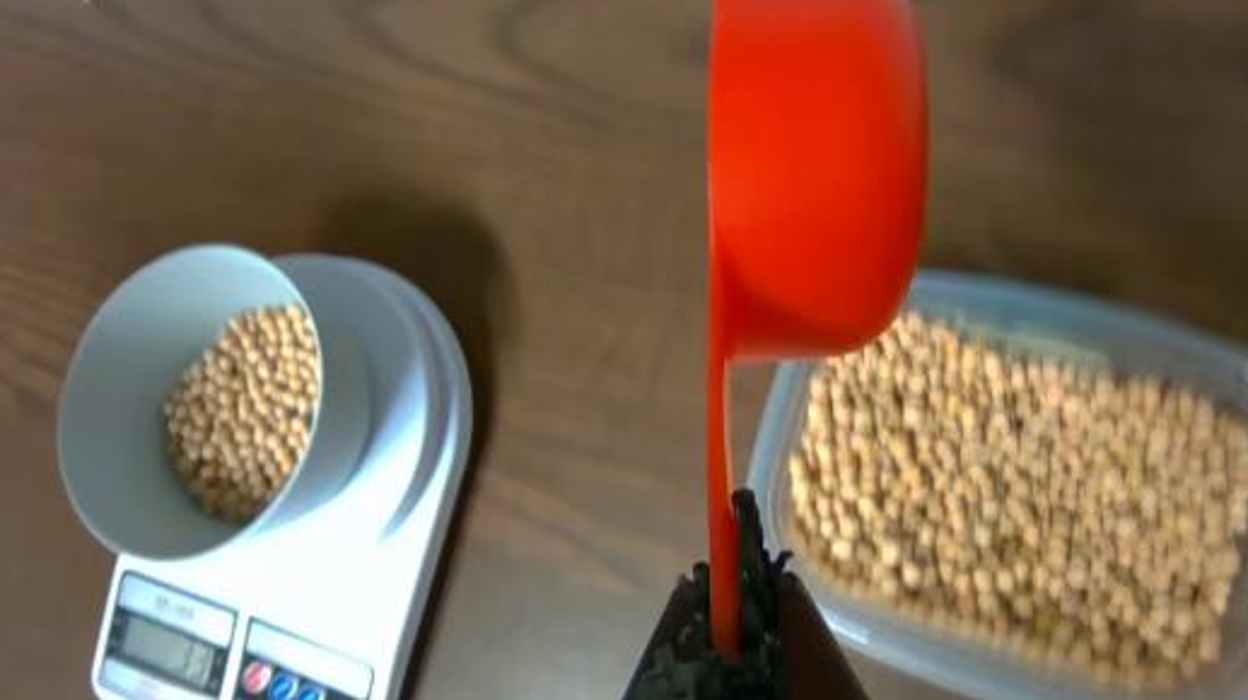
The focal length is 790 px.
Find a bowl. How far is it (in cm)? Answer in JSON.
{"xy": [211, 281], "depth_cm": 31.5}
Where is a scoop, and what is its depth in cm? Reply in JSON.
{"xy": [817, 88], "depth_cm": 10.0}
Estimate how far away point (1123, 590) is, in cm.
24.4
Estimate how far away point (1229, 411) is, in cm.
23.6
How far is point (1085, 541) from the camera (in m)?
0.251
